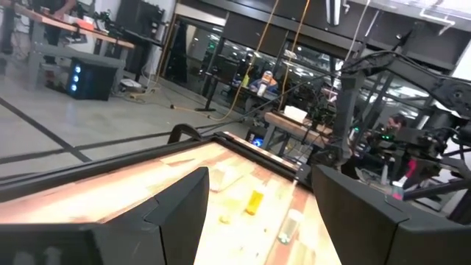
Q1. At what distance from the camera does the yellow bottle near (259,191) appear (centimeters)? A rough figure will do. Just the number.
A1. 49

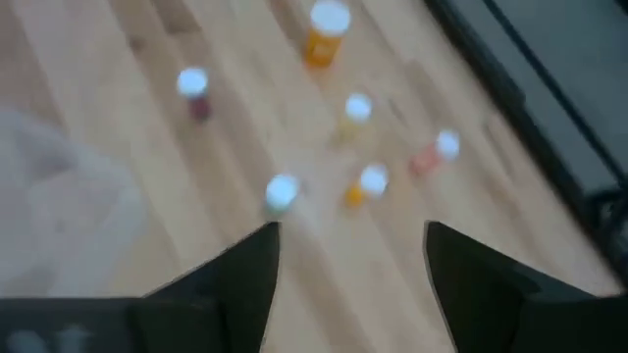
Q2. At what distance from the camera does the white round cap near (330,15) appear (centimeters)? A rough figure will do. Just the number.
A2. 35

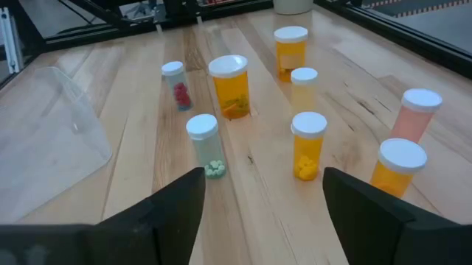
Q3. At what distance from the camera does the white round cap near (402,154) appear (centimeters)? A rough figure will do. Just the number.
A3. 15

